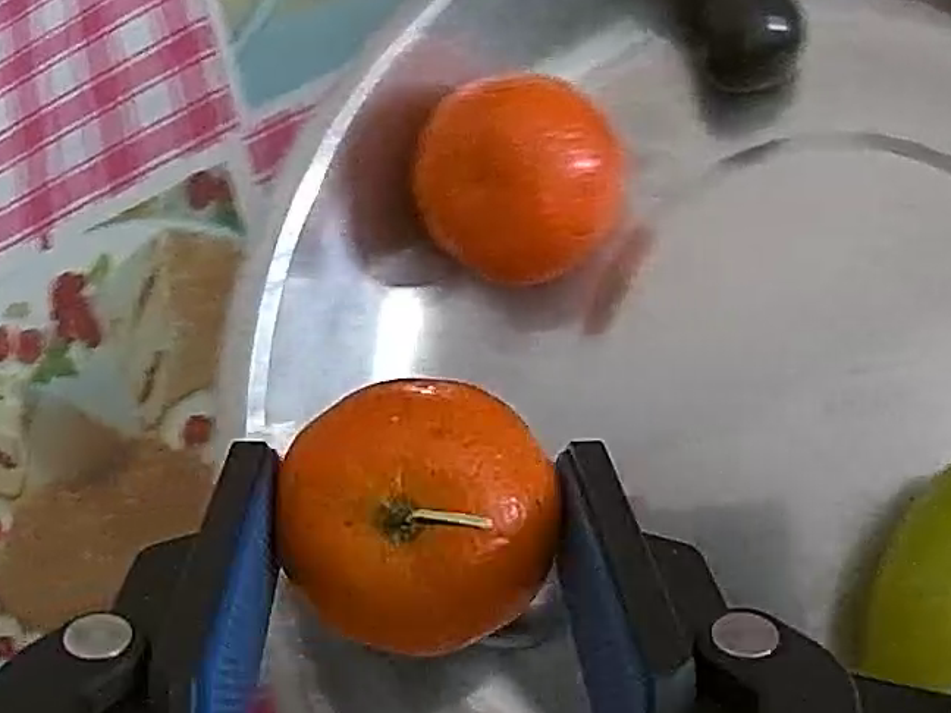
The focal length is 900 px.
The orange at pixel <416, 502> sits 103 mm from the camera.
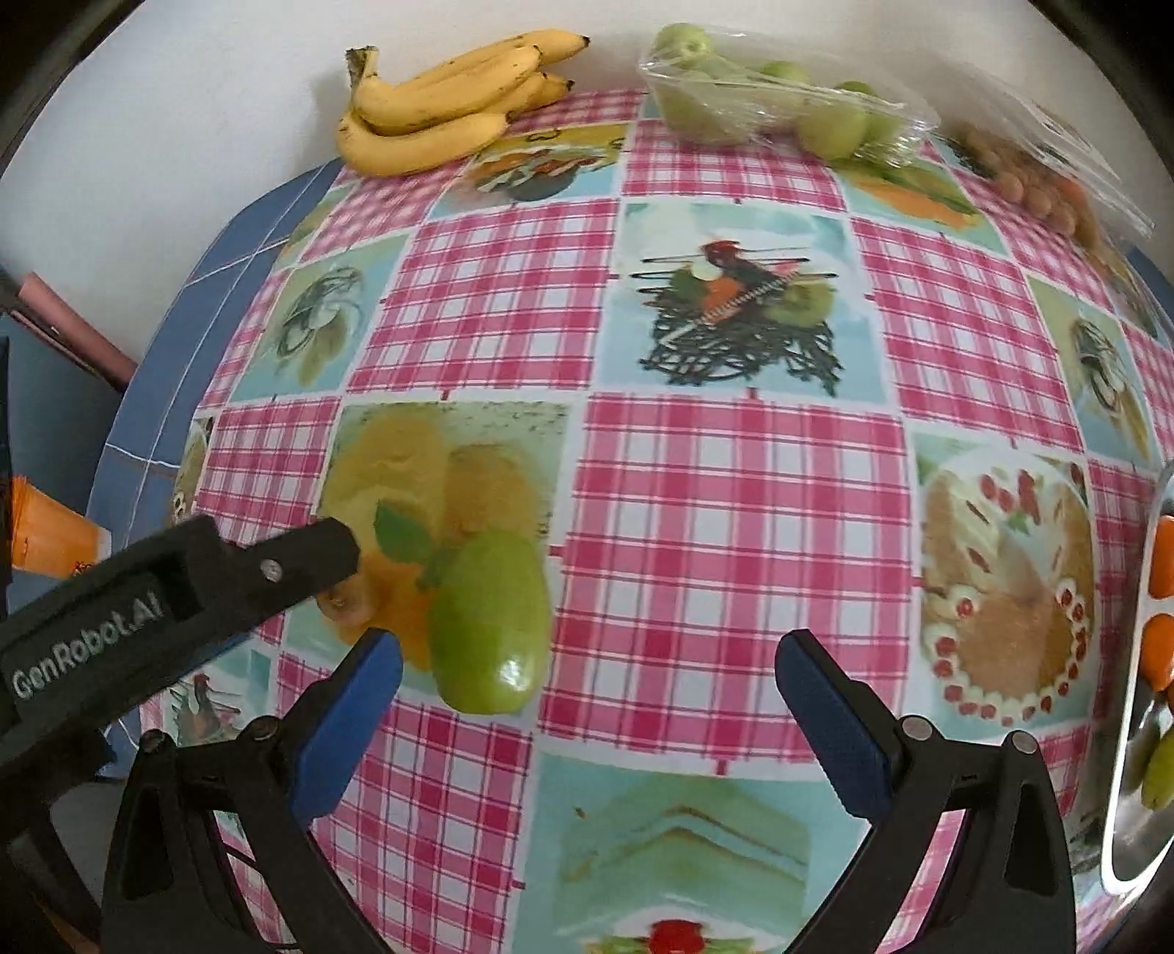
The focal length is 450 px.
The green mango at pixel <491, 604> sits 119 mm from the camera.
